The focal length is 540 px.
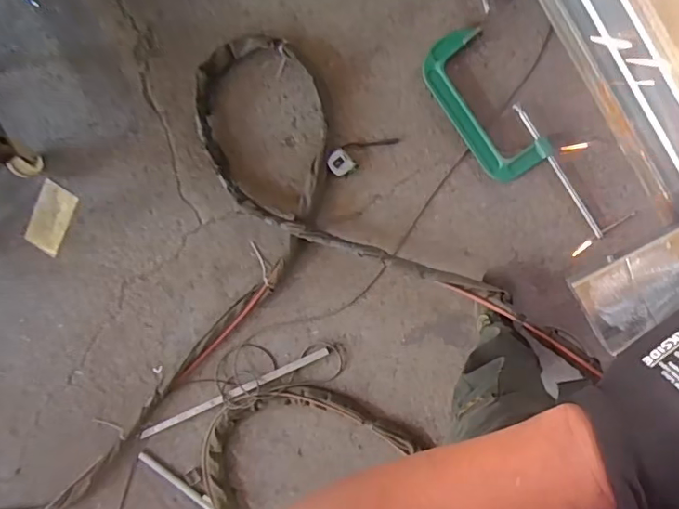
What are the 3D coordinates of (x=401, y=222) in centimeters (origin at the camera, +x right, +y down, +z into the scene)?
(14.5, -7.1, 123.7)

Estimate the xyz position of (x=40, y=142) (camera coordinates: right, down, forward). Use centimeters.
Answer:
(-71.0, -26.1, 141.6)

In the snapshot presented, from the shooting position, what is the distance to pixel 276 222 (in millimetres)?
1257

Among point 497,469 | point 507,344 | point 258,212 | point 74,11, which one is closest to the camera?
point 497,469

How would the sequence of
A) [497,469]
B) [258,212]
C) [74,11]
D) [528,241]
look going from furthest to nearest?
[74,11], [258,212], [528,241], [497,469]

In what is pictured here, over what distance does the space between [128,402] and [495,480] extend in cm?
134.4

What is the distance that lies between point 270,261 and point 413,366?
1.408 ft

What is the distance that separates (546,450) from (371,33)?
113.9 centimetres

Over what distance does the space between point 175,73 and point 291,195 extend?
0.396 metres

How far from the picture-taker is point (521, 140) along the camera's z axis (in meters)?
1.146

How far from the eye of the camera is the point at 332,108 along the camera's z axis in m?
1.253

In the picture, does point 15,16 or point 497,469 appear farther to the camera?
point 15,16

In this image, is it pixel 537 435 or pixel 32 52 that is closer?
pixel 537 435

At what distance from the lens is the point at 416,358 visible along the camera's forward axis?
4.112ft

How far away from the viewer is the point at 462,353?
3.978ft

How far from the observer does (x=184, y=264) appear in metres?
1.368

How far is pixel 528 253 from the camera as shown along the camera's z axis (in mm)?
1149

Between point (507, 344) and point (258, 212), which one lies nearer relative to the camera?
point (507, 344)

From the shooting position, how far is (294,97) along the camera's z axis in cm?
128.2

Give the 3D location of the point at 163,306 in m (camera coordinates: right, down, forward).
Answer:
(-0.429, 0.132, 1.385)

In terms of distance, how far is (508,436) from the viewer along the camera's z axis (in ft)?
0.887

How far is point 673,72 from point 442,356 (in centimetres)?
100.6

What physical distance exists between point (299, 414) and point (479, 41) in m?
0.953
